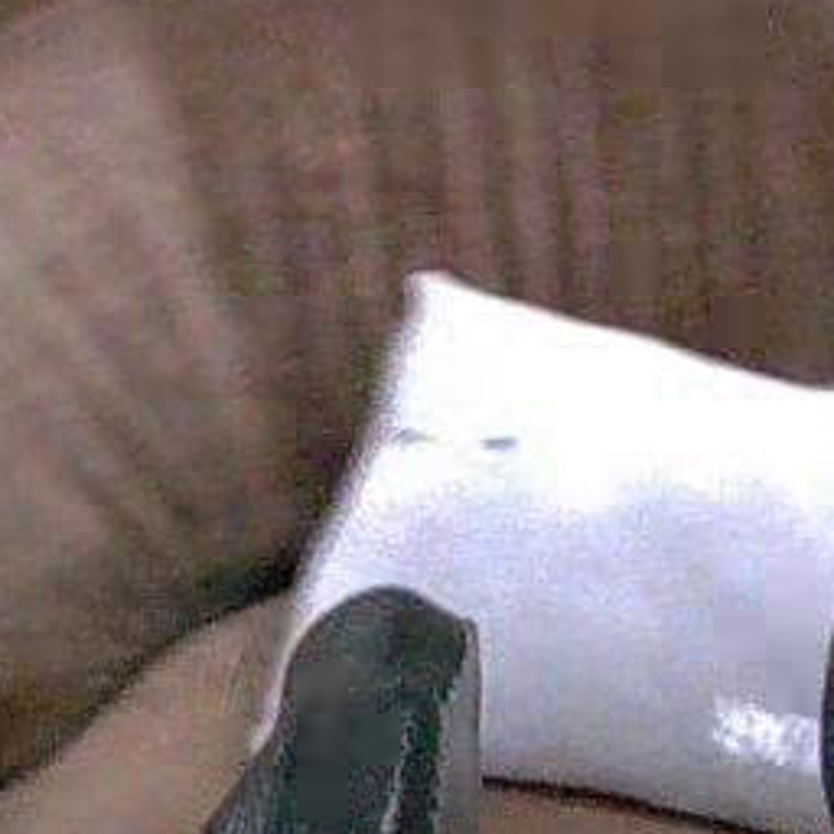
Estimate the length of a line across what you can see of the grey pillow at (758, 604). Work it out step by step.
Physical size: about 19.3 cm
Endpoints: (734, 823), (784, 386)
Size in pixels = sqrt((784 - 734)^2 + (823 - 386)^2) = 440 px
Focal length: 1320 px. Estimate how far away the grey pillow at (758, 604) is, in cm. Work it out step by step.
Distance = focal length * physical size / size in pixels = 1320 * 19.3 / 440 = 57.9 cm
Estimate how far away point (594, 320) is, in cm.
72.2
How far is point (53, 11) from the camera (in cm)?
66.6
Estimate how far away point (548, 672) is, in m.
0.563
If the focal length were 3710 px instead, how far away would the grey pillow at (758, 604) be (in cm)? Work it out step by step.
Distance = focal length * physical size / size in pixels = 3710 * 19.3 / 440 = 162.7 cm
